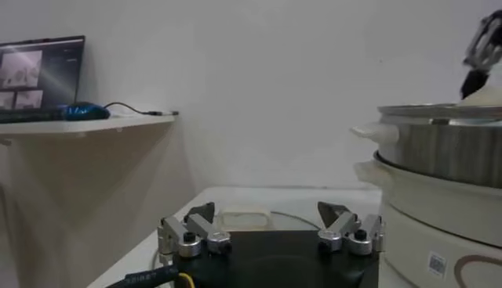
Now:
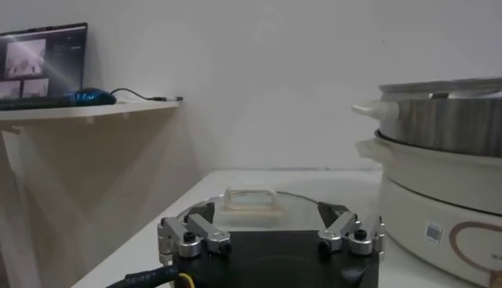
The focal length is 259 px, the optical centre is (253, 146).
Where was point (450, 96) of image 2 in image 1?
[451, 123]
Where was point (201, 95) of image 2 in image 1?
[198, 109]
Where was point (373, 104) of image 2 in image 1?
[372, 127]
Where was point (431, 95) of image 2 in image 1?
[431, 120]
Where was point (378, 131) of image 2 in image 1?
[377, 153]
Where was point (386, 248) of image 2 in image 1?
[386, 277]
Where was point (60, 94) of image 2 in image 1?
[53, 105]
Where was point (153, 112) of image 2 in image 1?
[148, 126]
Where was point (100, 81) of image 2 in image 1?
[95, 92]
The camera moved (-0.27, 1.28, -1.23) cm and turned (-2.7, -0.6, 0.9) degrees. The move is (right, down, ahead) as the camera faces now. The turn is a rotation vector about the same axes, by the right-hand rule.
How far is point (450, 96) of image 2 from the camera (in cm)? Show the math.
Same point in image 1: (451, 123)
Lens distortion: small
With the camera's turn undone = (451, 123) rotated by (2.7, 0.6, -0.9) degrees = (456, 107)
Disparity in y = 107 - 96 = 11 px
Pixels from centre = 107 - 146 = -39 px
Depth = (focal length * move down - pixels from centre * move ahead) / disparity = (259 * 1.28 - (-39) * (-1.23)) / 11 = (331.52 - 47.97) / 11 = 283.55 / 11 = 25.8 cm
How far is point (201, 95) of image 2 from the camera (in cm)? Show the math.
Same point in image 1: (198, 109)
Lens distortion: small
With the camera's turn undone = (198, 109) rotated by (2.7, 0.6, -0.9) degrees = (200, 97)
Disparity in y = 97 - 95 = 2 px, too small to triangulate
Depth by eye ~ 75.8 cm
